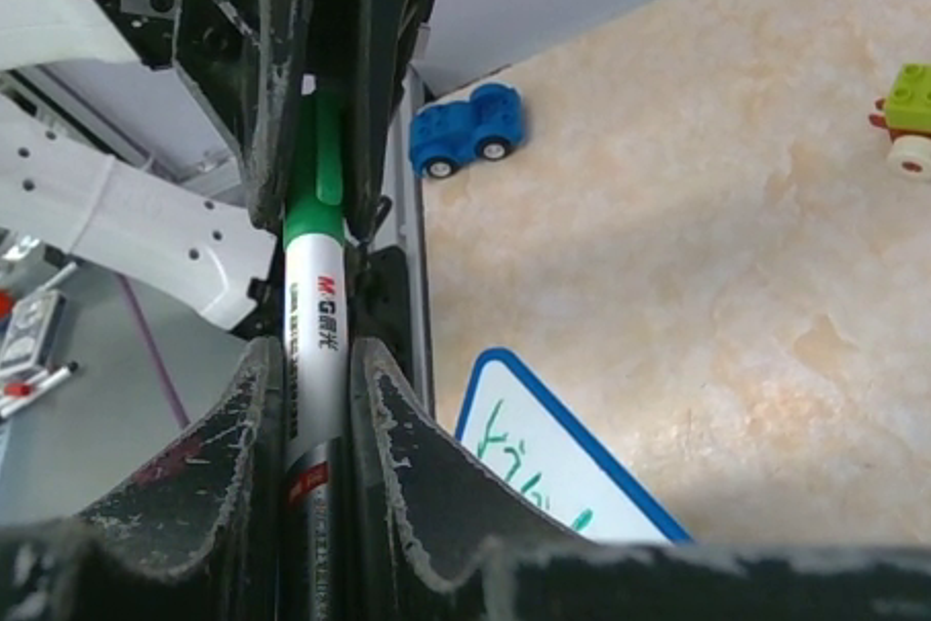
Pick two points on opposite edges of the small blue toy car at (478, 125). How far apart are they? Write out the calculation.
True size ≈ 9.4 cm
Edges: (410, 148), (523, 110)
Size in pixels = sqrt((523 - 410)^2 + (148 - 110)^2) = 119 px
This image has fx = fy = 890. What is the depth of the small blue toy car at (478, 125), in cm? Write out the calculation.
Distance from the camera = focal length * true size / size in pixels = 890 * 9.4 / 119 = 70.3 cm
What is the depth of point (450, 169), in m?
0.720
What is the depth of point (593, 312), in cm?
58.1
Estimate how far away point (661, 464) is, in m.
0.503
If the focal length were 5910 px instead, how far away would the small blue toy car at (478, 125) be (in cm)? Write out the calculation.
Distance from the camera = focal length * true size / size in pixels = 5910 * 9.4 / 119 = 466.8 cm
